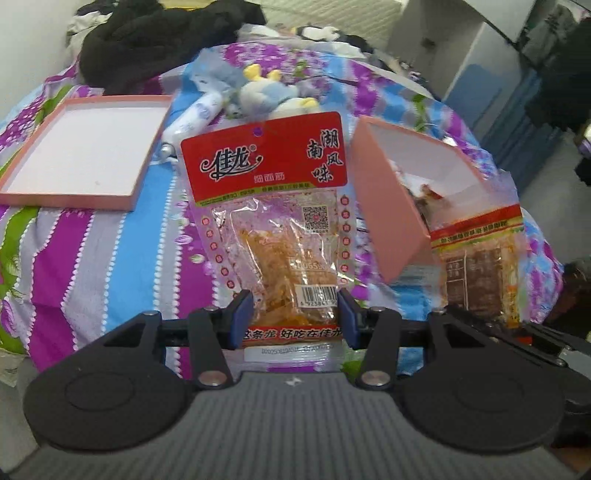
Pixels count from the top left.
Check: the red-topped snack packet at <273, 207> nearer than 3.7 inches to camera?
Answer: no
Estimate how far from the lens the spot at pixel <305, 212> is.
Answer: Around 6.8 inches.
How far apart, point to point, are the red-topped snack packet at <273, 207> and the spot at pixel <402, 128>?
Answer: That's roughly 20.7 inches.
